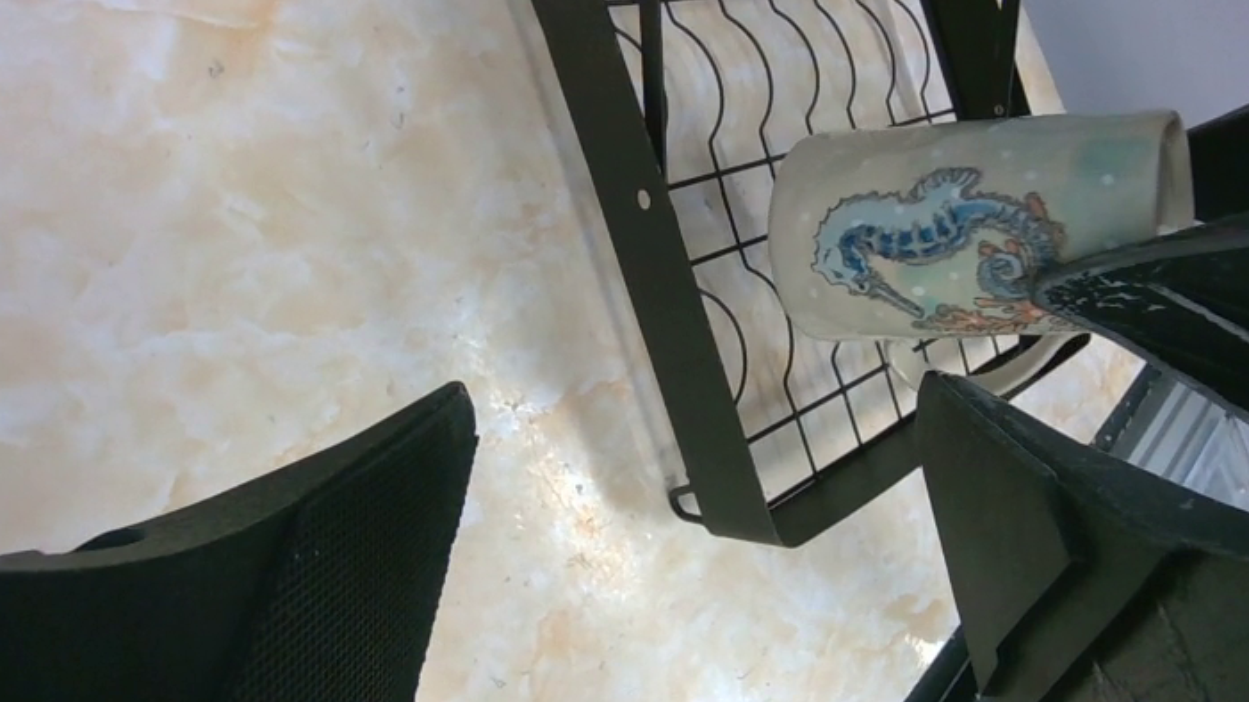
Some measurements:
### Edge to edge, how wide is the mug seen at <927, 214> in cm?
7.6

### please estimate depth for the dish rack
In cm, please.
44.8

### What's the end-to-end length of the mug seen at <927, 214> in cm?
14.4

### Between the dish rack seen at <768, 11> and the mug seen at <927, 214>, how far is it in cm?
22.9

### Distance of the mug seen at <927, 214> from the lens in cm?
27.0

